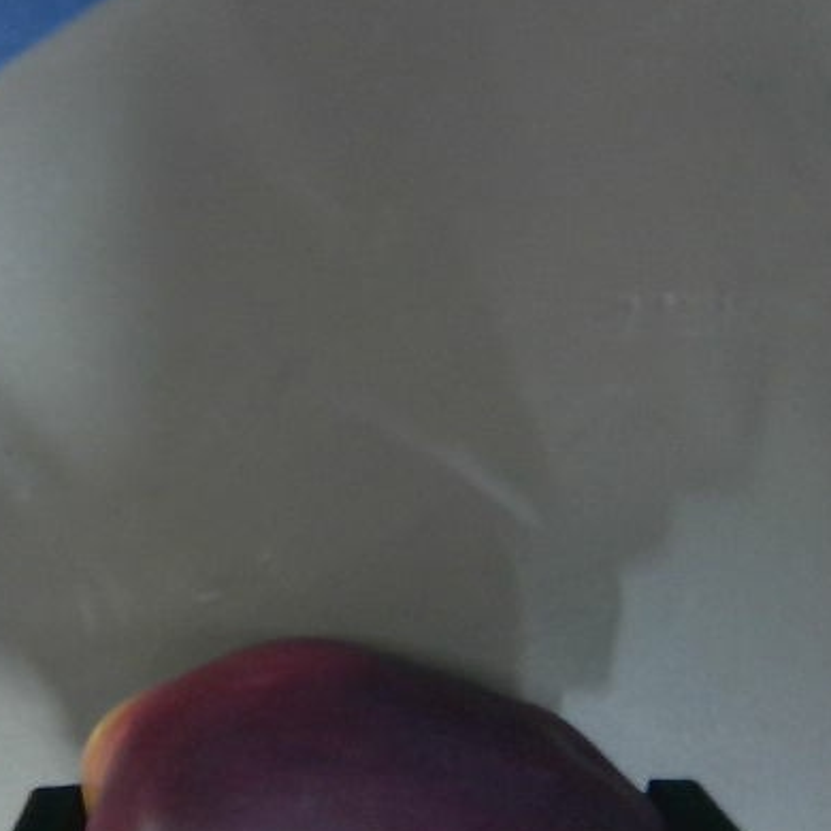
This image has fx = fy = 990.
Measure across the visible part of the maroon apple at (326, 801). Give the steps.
Actual span ≈ 8.1 cm
Opposite edges: (86, 801), (644, 801)
Span in the image = 644 - 86 = 558 px
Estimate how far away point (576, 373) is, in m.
0.142
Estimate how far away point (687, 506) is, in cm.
15.1
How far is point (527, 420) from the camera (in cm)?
14.5
